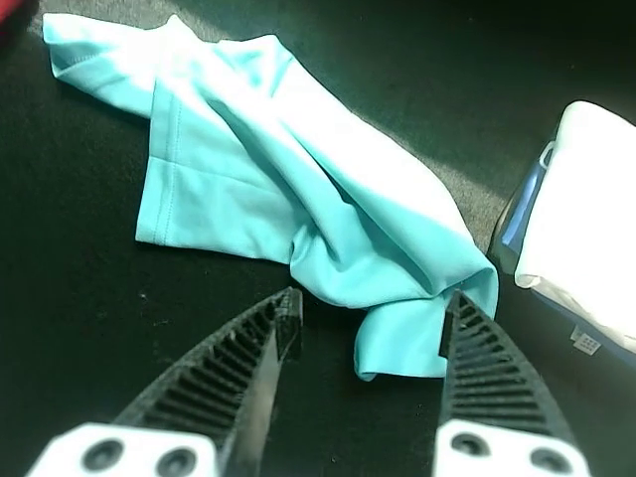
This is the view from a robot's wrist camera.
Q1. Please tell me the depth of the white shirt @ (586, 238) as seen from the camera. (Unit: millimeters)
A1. 278

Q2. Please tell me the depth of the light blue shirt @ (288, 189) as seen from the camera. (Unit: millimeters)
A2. 307

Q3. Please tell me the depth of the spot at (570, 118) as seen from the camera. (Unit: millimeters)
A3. 305

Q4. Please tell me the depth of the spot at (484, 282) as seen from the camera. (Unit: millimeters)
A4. 296

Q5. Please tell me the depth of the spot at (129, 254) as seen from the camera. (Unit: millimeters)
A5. 312

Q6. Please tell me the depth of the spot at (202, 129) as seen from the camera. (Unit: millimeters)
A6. 300

